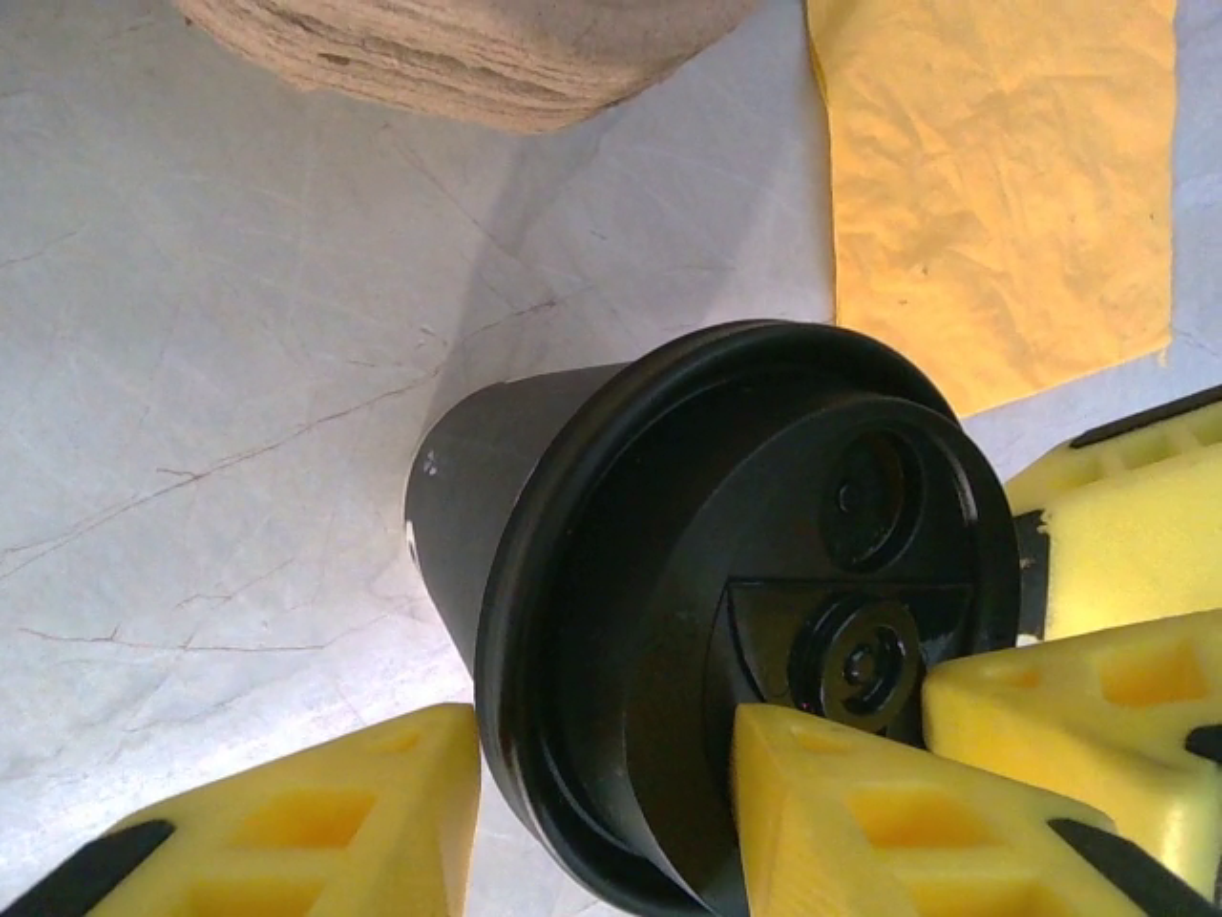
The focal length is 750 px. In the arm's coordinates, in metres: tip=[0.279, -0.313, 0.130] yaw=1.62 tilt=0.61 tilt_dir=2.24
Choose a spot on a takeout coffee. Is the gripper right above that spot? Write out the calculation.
Takeout coffee: at (478, 497)
Where the gripper would land: (606, 744)
Offset right in the picture ≈ 0.001 m
Offset up in the picture ≈ 0.024 m
Picture right, in the arm's axes = (cos(yaw), sin(yaw)) = (cos(1.62), sin(1.62)) = (-0.049, 0.999)
Picture up, in the arm's axes = (-sin(yaw), cos(yaw)) = (-0.999, -0.049)
Move = offset right · picture right + offset up · picture up = 0.001 · (-0.049, 0.999) + 0.024 · (-0.999, -0.049) = (-0.024, 0.000) m
New position = tip + move = (0.279, -0.313) + (-0.024, 0.000) = (0.255, -0.313) m
Length of the move = √((-0.024)² + 0.000²) = 0.024 m
Lined up (within 0.02 m)? 0.024 ≥ 0.02, so no
